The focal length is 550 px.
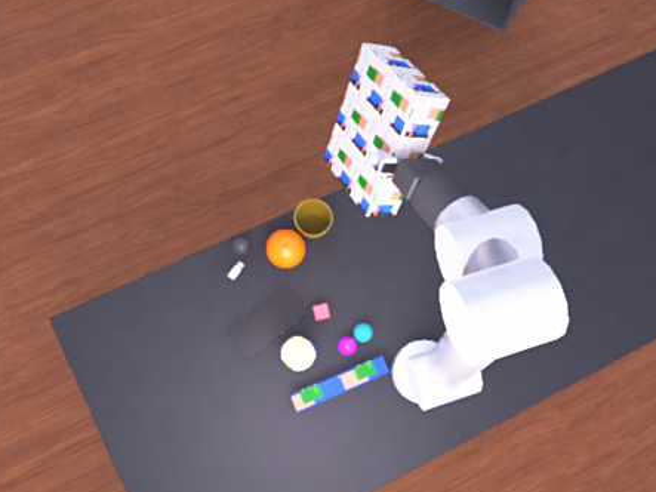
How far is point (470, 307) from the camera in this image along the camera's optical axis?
1.866ft

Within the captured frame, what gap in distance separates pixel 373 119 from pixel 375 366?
505mm

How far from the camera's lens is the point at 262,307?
1.152 metres

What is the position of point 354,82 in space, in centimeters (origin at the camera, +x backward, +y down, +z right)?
(-90.4, -26.2, 4.4)

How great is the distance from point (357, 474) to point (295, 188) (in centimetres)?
115.1

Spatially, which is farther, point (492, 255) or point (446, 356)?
point (446, 356)

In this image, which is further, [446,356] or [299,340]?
[299,340]

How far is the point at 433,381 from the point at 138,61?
1.704 meters

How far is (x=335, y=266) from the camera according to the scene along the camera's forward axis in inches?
46.64

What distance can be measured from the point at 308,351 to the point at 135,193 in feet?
3.999

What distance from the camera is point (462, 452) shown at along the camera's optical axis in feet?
6.092

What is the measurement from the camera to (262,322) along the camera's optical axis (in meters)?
1.146

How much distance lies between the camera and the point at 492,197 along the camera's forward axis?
123.1 cm

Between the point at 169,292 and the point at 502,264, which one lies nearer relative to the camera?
the point at 502,264

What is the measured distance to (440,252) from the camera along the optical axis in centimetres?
75.6

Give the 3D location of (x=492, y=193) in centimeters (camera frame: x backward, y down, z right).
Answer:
(-123.3, -11.9, 37.4)

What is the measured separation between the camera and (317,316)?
1.133 meters
